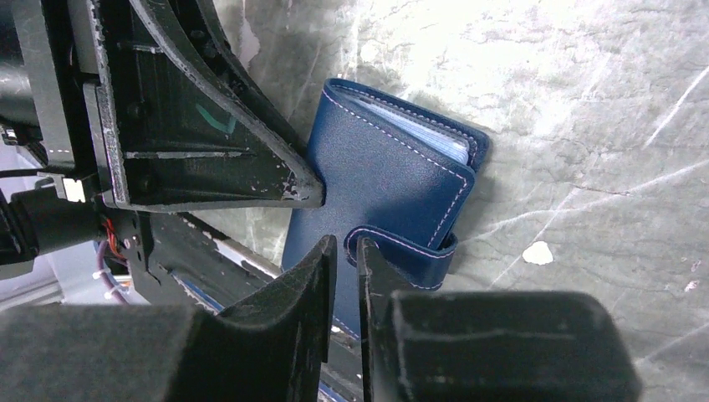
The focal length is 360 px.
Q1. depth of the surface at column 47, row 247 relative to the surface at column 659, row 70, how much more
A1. The surface at column 47, row 247 is 230 millimeters farther back.

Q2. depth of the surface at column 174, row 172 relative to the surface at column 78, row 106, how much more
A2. The surface at column 174, row 172 is 22 millimeters farther back.

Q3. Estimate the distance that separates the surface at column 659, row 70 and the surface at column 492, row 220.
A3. roughly 69 millimeters

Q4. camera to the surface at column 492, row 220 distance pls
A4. 143 millimeters from the camera.

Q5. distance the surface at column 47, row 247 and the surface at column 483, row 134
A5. That's roughly 397 millimeters.

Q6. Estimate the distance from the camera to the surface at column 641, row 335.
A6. 122 millimeters, roughly.

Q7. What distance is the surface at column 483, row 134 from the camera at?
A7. About 134 millimeters from the camera.

